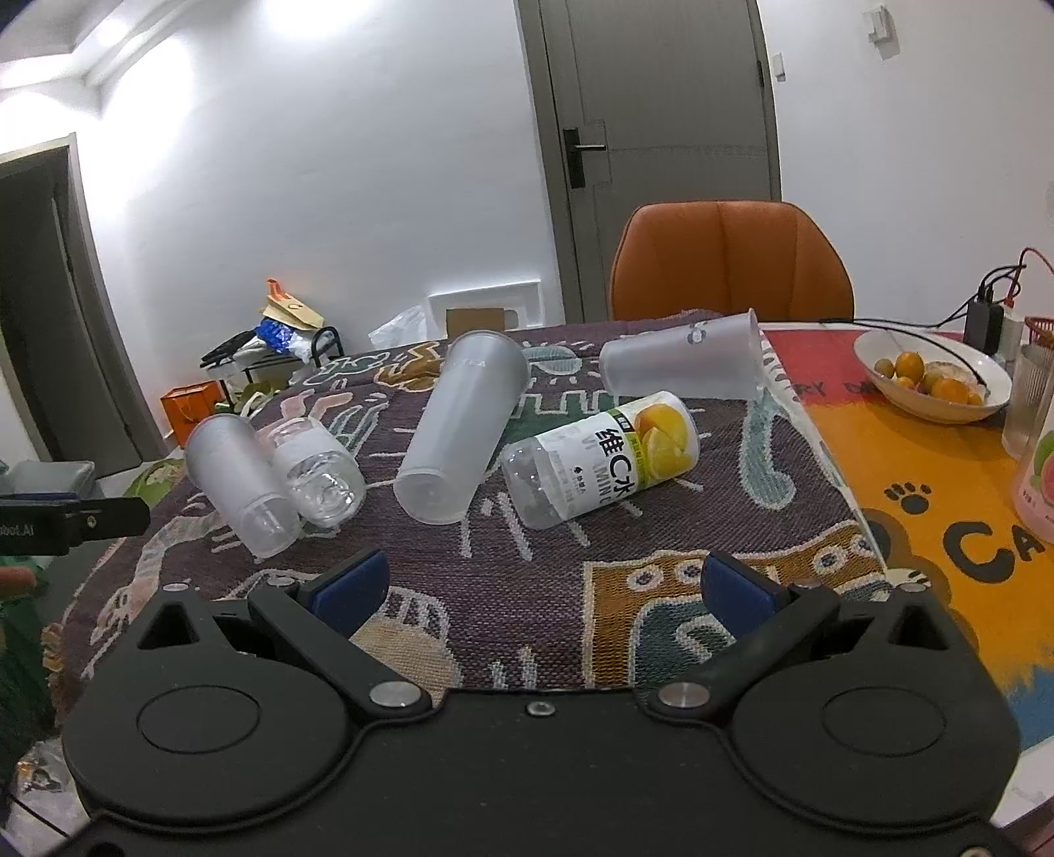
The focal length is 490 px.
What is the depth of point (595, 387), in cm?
51.5
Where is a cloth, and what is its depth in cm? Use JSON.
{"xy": [931, 486], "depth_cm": 30.6}
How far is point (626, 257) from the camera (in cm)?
83.7
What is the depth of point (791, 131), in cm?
130.3
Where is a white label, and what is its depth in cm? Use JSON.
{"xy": [605, 456], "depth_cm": 31.3}
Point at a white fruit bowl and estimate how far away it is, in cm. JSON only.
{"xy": [873, 346], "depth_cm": 46.7}
